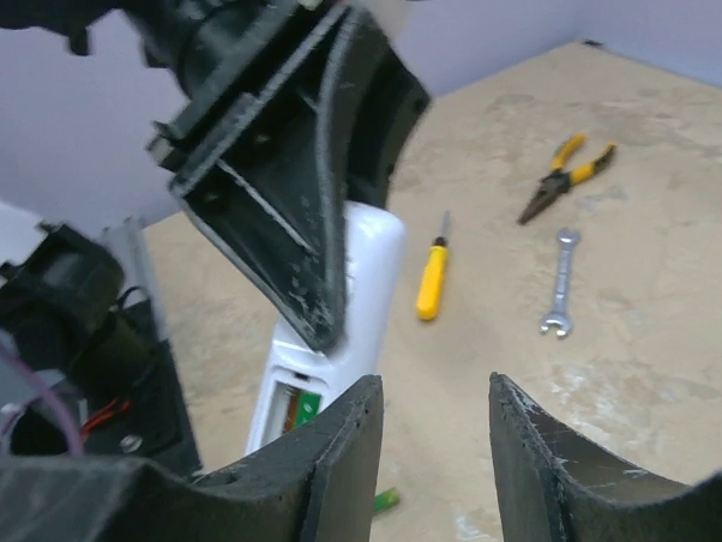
**Question:** My fingers vs the silver wrench near (561, 282): how far apart, left to right? Answer in a sentence.
**Answer:** I need to move sideways to line up with the silver wrench near (561, 282), and the move is 4.3 inches to the right.

**Question:** Tell me the distance from the viewpoint to the yellow screwdriver near (434, 276). Answer in a sentence.
**Answer:** From where the picture was taken, the yellow screwdriver near (434, 276) is about 18.7 inches away.

**Question:** Quick one: depth of the silver wrench near (561, 282)? Answer in a sentence.
**Answer:** The estimated depth of the silver wrench near (561, 282) from the camera is 18.0 inches.

